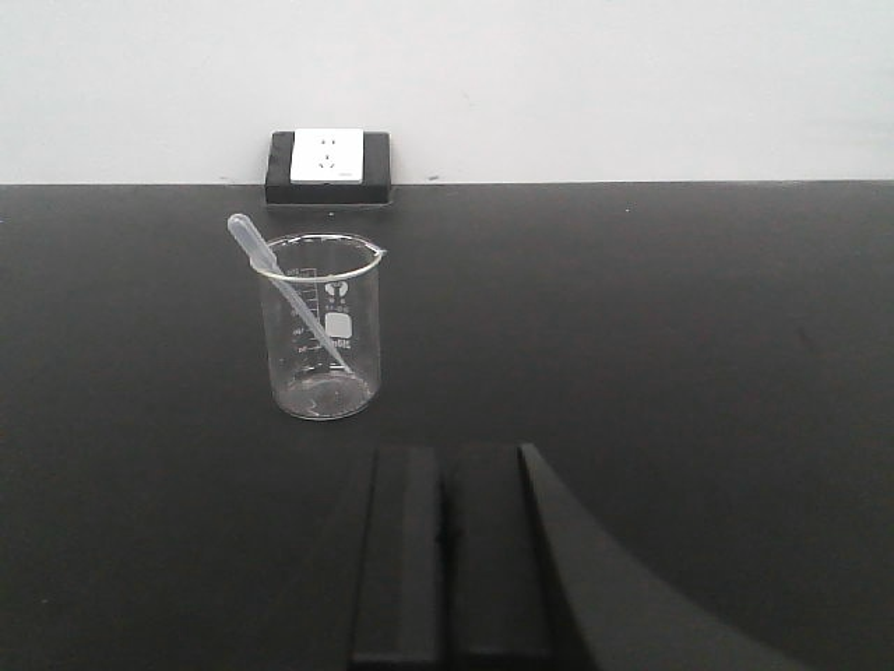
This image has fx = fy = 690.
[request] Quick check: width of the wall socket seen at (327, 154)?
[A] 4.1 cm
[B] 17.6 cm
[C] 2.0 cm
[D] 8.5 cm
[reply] D
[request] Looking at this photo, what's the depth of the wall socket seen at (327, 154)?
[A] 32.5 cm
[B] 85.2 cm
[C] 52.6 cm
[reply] B
